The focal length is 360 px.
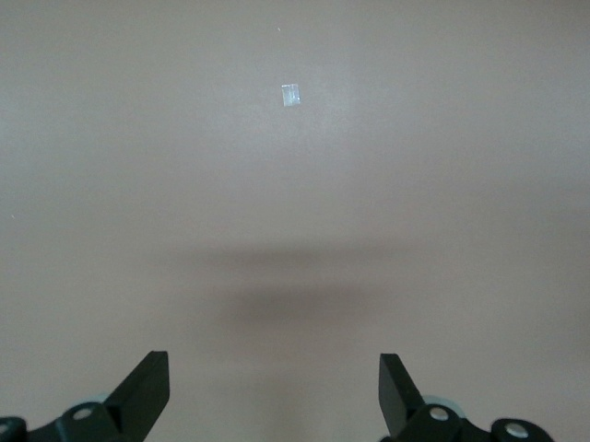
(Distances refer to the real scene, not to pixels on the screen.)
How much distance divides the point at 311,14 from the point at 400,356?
0.55m

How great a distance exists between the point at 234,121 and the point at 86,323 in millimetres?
420

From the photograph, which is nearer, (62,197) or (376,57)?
(376,57)

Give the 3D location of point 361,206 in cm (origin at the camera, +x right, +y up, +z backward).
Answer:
(9.9, 2.8, -55.5)

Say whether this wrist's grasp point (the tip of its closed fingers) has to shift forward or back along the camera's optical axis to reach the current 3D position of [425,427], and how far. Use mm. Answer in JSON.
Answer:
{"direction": "back", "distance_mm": 66}

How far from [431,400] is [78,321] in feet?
2.04

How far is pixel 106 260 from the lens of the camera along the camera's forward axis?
575mm

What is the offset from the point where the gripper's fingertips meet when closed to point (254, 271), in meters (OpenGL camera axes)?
(-0.059, -0.012, -0.412)

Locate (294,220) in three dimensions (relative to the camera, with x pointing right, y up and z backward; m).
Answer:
(-0.005, 0.007, -0.560)

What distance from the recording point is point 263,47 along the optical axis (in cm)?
51.2

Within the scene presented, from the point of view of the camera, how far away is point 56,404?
0.62 metres

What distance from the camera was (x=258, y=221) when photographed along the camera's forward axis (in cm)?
56.1

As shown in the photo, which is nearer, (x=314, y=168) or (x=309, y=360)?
(x=314, y=168)

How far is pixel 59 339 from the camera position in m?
0.60

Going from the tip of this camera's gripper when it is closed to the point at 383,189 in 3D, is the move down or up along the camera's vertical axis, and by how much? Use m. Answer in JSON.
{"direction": "up", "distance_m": 0.117}

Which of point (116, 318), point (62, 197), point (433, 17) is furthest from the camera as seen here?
point (116, 318)

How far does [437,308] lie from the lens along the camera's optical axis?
58.6 cm

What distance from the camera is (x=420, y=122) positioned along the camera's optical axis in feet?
1.74

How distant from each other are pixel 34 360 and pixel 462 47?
2.796ft

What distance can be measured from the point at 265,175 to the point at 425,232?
26.7 centimetres

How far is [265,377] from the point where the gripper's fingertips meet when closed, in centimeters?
49.3

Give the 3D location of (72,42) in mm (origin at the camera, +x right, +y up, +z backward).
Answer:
(-327, 264, -513)

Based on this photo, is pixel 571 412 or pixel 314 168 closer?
pixel 314 168

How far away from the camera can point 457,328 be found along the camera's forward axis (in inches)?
23.32

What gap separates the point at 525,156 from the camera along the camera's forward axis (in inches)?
21.22

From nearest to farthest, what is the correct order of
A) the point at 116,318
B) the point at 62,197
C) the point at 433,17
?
1. the point at 433,17
2. the point at 62,197
3. the point at 116,318

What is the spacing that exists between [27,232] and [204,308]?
307 mm
